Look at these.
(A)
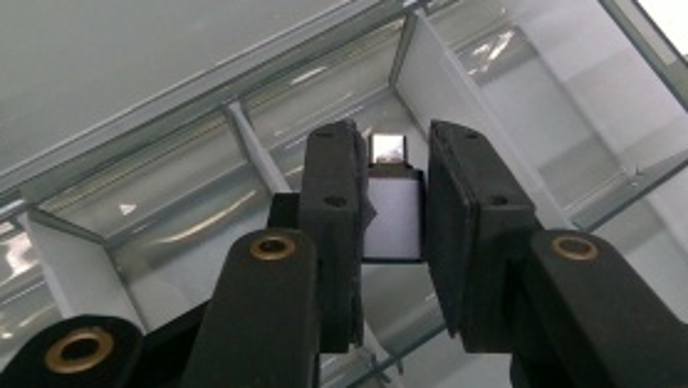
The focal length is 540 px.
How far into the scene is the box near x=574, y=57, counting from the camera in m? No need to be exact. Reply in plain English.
Somewhere near 0.17 m.

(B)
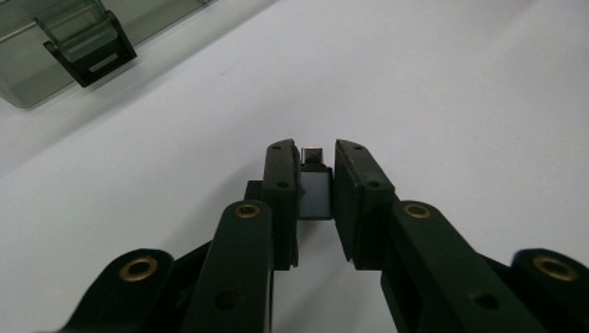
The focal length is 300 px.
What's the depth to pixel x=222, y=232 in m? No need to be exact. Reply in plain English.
0.06 m, roughly.

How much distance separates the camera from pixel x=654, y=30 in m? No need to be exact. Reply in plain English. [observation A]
That's 0.13 m.

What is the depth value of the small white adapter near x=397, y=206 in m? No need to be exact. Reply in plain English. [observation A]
Estimated at 0.10 m.

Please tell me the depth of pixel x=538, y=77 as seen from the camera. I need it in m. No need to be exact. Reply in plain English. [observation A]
Somewhere near 0.17 m.

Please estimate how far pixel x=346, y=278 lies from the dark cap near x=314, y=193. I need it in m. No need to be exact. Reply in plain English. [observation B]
Roughly 0.04 m in a straight line.

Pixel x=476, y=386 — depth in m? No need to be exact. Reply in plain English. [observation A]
It's 0.14 m away.

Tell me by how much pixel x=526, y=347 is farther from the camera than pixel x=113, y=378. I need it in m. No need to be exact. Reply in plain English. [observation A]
Something like 0.02 m.

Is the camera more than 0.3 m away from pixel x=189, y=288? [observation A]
No.

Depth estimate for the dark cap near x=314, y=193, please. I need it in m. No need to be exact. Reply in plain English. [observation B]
0.10 m.

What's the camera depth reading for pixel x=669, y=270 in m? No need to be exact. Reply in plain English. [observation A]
It's 0.15 m away.

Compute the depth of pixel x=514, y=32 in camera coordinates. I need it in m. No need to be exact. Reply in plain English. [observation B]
0.17 m.

